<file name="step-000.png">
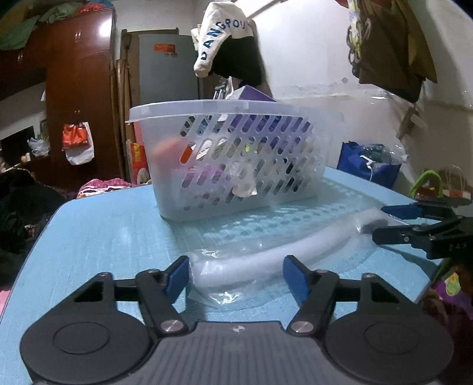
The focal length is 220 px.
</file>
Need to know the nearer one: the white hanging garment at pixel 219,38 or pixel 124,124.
white hanging garment at pixel 219,38

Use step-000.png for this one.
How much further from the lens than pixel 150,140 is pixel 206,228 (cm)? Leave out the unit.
3.9

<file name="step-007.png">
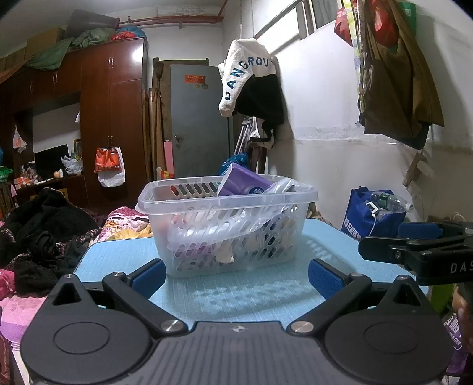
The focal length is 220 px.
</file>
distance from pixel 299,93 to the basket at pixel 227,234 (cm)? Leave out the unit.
123.5

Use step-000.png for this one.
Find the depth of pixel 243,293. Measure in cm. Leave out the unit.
14.3

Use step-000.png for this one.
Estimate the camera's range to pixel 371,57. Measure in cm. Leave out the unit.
42.6

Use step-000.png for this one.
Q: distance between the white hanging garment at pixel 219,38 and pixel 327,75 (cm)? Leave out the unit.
65.0

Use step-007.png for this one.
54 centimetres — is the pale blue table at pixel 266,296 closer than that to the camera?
Yes.

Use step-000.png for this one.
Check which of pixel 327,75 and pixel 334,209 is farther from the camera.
pixel 327,75

